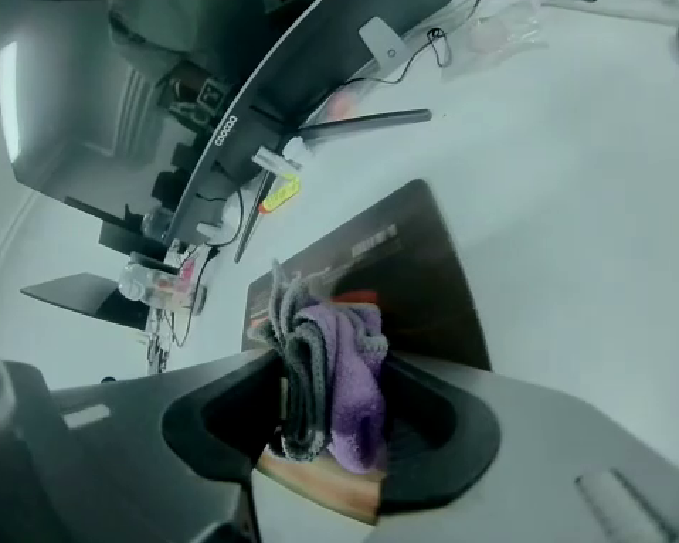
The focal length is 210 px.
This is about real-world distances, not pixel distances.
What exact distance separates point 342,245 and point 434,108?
0.136 metres

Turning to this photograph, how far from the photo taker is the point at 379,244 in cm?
14.1

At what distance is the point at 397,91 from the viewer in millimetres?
168

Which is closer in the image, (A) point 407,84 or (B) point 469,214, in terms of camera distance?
(B) point 469,214

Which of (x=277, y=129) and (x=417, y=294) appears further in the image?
(x=277, y=129)

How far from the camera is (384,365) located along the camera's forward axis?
0.335 feet

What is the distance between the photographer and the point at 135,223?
1.021ft

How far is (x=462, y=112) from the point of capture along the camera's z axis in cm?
11.5

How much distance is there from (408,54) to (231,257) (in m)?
0.416

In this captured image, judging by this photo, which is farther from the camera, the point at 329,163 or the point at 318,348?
the point at 329,163

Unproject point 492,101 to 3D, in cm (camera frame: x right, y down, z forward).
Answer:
(10.5, -10.9, 9.9)

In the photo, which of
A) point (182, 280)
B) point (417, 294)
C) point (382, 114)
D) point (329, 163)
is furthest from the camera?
point (182, 280)

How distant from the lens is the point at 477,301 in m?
0.091

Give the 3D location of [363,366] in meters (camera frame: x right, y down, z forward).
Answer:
(0.011, 0.044, 0.097)

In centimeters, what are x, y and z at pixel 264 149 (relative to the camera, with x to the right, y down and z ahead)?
(-9.6, -15.3, 23.5)

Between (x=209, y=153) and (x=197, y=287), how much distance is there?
12.15 inches

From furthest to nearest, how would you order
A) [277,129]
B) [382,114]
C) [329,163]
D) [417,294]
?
[277,129] > [329,163] > [382,114] > [417,294]

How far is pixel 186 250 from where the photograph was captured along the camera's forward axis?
752mm

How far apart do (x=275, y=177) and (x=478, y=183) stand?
280 mm

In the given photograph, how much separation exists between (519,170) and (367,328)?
115 mm

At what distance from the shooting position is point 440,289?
106mm

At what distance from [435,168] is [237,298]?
0.958 feet

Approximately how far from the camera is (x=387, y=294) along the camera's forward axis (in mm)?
126
